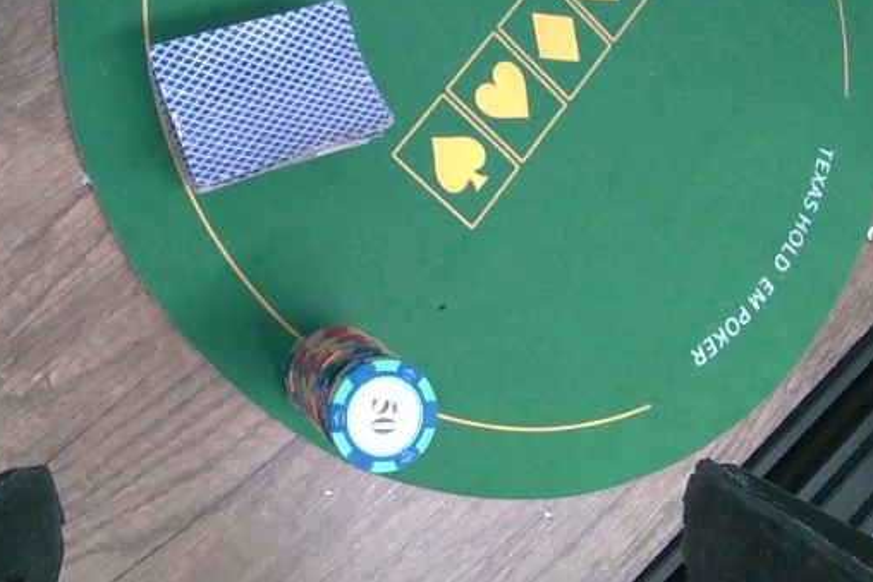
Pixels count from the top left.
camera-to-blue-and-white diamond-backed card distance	283 mm
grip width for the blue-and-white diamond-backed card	87 mm
